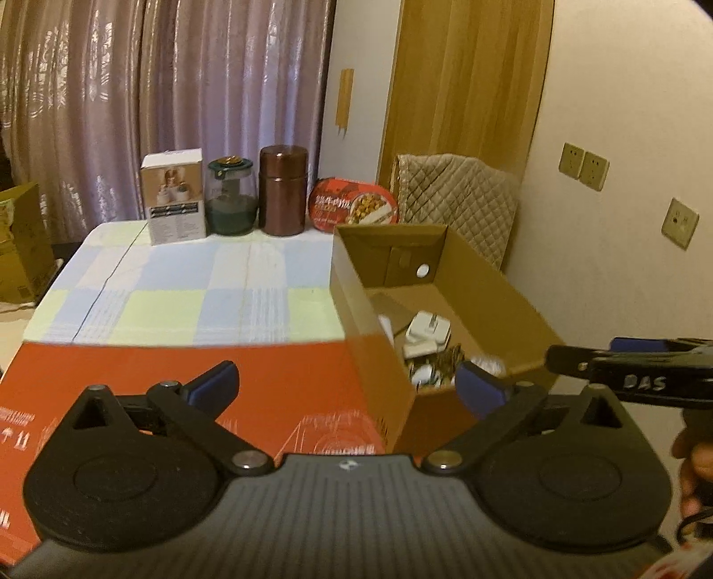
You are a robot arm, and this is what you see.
(1) What's the depth of the point at column 610, row 120 in this frame?
A: 26.4 centimeters
B: 58.1 centimeters
C: 127.7 centimeters
D: 12.0 centimeters
Solution: B
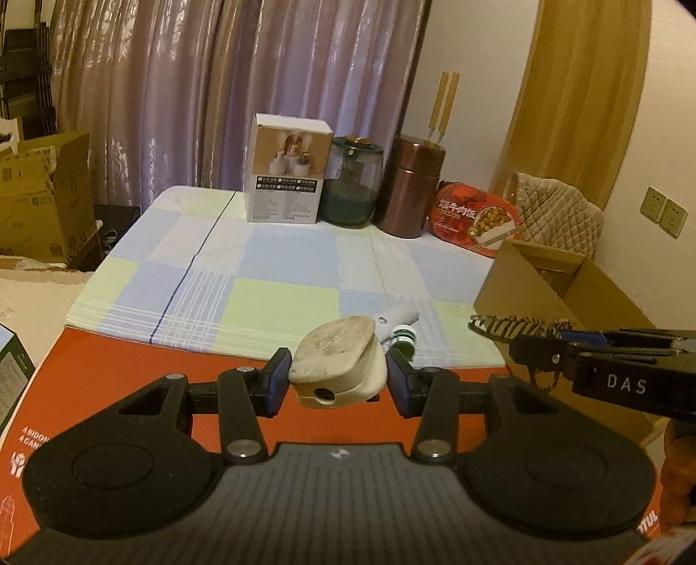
(2) What's the depth of the point at column 421, row 66 in this frame?
A: 113.5 centimeters
B: 241.8 centimeters
Solution: A
